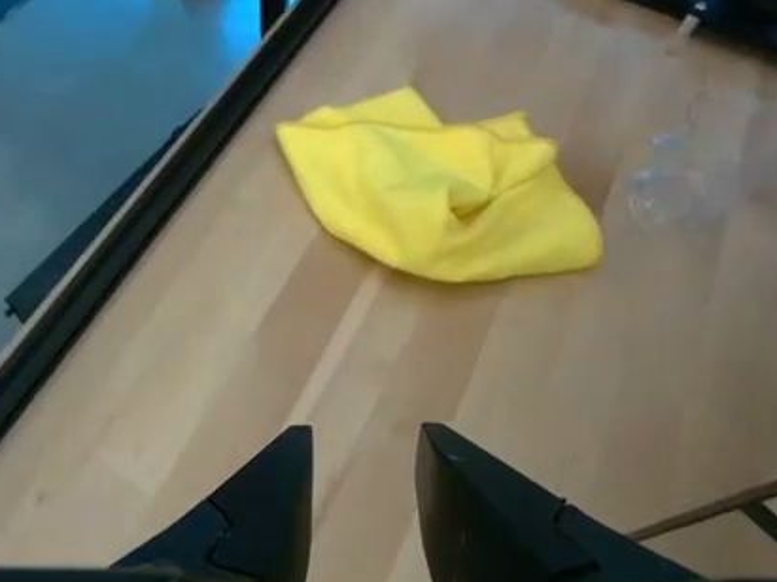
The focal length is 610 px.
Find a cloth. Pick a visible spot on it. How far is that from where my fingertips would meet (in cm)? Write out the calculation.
Where the fingertips would meet: at (368, 451), depth ≈ 11.0 cm
Cloth: at (447, 197), depth ≈ 40.0 cm
Ahead = object depth - fingertip depth = 40.0 - 11.0 = 29.0 cm
Right of the fingertips ≈ 7.8 cm
Down from the fingertips ≈ -11.5 cm
Straight-line distance = √(ahead² + right² + down²) = √(29.0² + 7.8² + (-11.5)²) = 32.2 cm
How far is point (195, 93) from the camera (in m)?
1.69
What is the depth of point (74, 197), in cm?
151.1
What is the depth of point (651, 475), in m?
0.39
